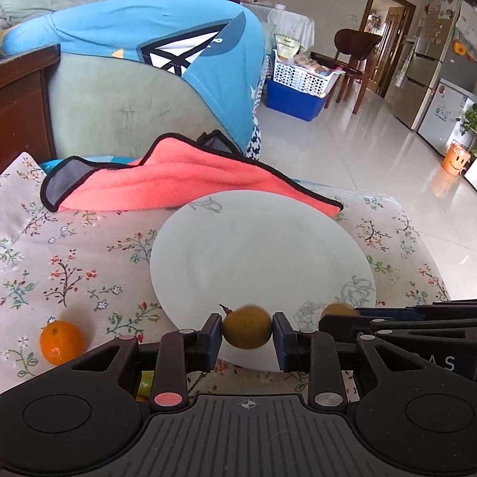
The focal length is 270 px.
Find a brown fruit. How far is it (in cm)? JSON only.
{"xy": [247, 327], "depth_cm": 13.7}
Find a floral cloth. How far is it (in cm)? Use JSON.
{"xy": [29, 265], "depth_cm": 19.8}
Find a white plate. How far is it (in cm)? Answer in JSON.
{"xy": [235, 249], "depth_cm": 25.5}
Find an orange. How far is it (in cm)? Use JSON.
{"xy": [62, 342], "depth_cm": 14.3}
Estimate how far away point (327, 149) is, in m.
1.330
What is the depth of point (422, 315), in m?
0.150
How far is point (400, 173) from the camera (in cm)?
139.1
